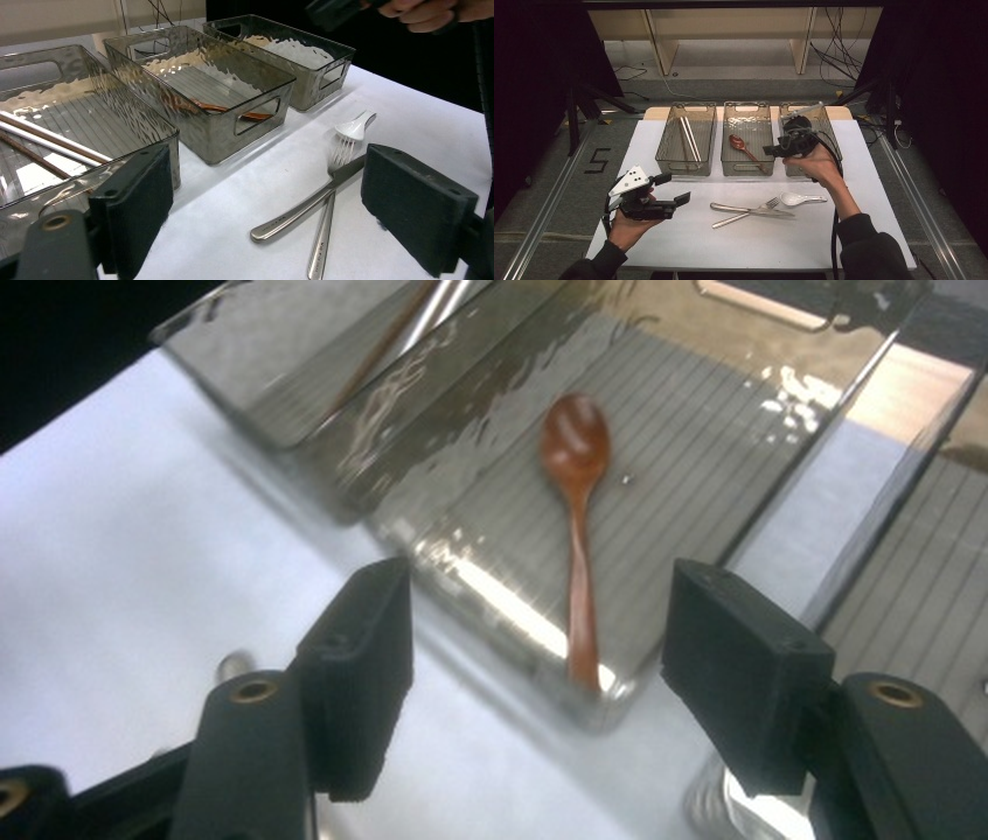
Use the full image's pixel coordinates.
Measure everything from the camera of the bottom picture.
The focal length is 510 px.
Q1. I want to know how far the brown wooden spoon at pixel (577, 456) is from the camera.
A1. ~28.9 cm

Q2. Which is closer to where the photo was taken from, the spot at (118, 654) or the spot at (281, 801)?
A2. The spot at (281, 801)

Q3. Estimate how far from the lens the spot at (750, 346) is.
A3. ~31.7 cm

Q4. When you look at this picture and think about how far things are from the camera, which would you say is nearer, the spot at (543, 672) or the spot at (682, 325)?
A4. The spot at (543, 672)

